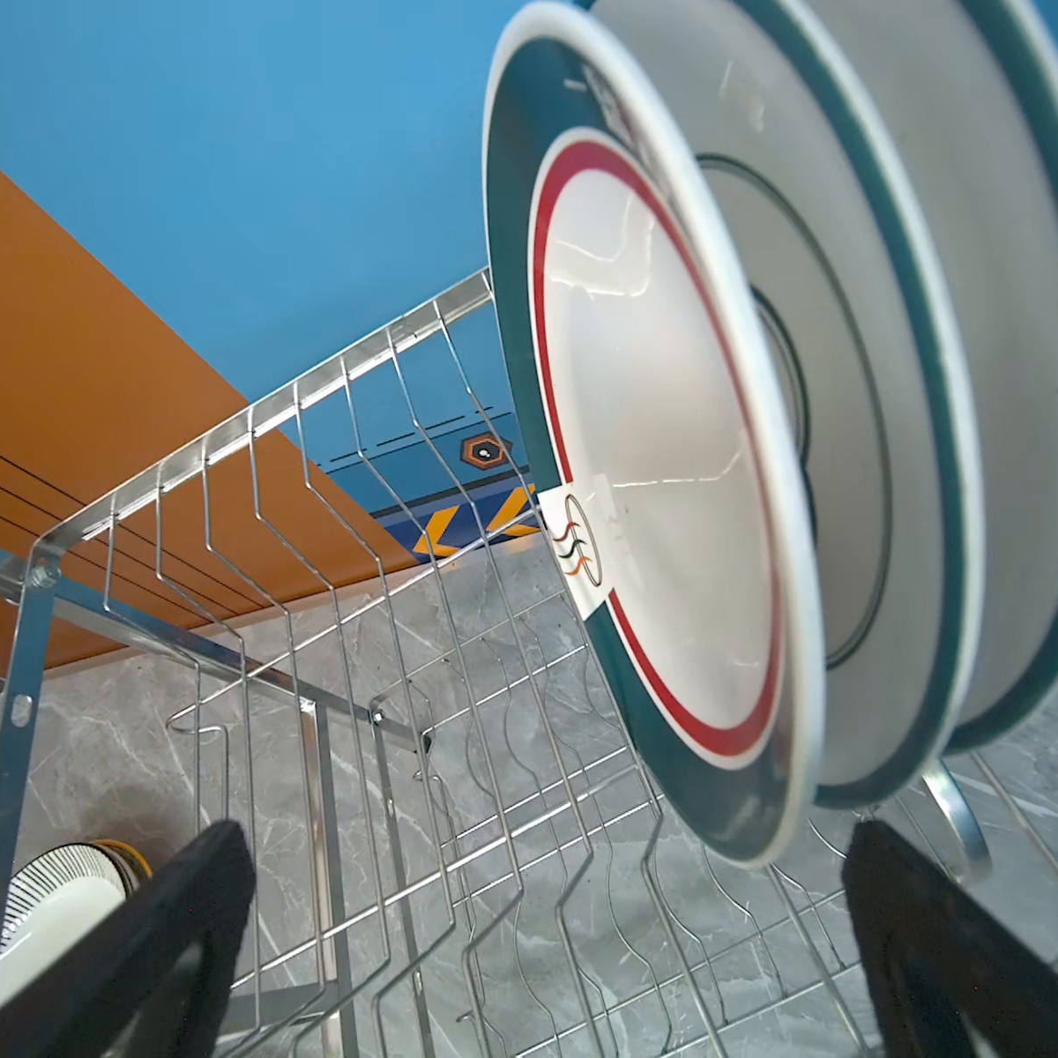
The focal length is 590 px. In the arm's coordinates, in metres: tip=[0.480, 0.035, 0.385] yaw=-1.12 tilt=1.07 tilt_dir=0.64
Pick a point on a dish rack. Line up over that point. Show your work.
Dish rack: pixel (19, 705)
Where the gripper would land: (740, 914)
Error right in the image ≈ -0.227 m
Error up in the image ≈ 0.054 m
Image right, in the arm's axes = (cos(yaw), sin(yaw)) = (cos(-1.12), sin(-1.12)) = (0.436, -0.900)
Image up, in the arm's axes = (-sin(yaw), cos(yaw)) = (0.900, 0.436)
Move = error right * image right + error up * image up = -0.227 * (0.436, -0.900) + 0.054 * (0.900, 0.436) = (-0.050, 0.228) m
New position = tip + move = (0.480, 0.035) + (-0.050, 0.228) = (0.430, 0.263) m
Distance to move = sqrt((-0.050)^2 + 0.228^2) = 0.233 m
Lined up before moving (within 0.02 m)? 0.233 >= 0.02, so no
